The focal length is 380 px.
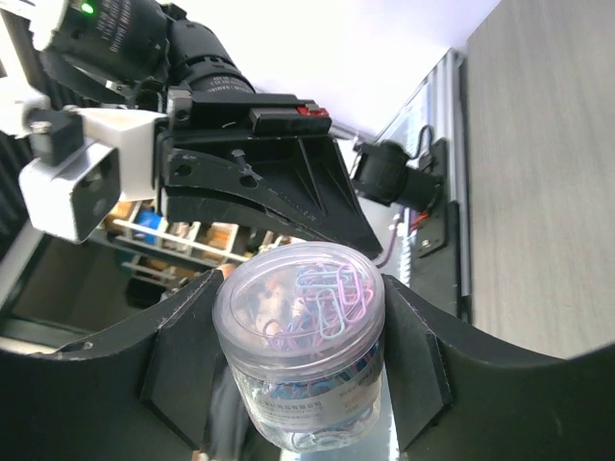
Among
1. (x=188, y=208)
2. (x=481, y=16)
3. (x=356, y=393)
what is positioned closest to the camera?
(x=356, y=393)

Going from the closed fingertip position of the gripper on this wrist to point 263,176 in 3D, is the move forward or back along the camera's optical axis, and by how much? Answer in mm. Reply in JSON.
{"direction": "forward", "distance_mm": 62}

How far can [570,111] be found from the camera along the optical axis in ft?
1.296

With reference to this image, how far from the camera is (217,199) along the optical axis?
20.9 centimetres

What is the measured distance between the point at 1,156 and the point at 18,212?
540 mm

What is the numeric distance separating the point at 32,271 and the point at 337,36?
344.9 cm

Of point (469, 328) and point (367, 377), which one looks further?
point (367, 377)

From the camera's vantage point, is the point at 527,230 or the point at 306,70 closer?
the point at 527,230

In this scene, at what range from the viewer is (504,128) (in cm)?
48.8

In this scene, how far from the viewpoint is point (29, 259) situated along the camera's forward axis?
3.050 metres

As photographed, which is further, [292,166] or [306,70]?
[306,70]

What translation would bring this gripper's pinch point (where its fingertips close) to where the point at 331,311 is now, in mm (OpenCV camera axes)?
(10, 7, -32)

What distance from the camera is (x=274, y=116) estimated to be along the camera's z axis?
8.13 inches

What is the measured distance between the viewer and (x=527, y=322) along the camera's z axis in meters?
0.364

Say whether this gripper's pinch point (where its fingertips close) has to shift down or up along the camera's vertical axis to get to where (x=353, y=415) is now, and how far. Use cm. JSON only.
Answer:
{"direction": "down", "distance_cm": 4.3}

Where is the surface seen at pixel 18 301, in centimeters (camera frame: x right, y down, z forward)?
(-235.0, 57.5, 301.3)

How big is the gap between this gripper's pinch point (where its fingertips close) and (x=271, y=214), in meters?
0.071

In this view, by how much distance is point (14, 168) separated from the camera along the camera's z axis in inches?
113.47

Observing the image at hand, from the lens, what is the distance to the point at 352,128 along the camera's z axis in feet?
2.920

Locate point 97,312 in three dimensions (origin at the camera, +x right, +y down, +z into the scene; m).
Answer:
(-1.804, 0.704, 3.183)

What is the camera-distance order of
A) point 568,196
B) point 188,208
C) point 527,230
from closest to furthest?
point 188,208
point 568,196
point 527,230

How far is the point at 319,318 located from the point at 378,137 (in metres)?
0.831

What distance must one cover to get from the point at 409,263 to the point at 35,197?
0.515m

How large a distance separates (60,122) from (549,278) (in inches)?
15.85

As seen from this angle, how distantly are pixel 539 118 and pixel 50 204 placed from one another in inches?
19.01

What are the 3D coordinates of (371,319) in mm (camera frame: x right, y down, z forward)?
(19, 27, 115)

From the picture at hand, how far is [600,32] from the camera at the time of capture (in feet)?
1.288
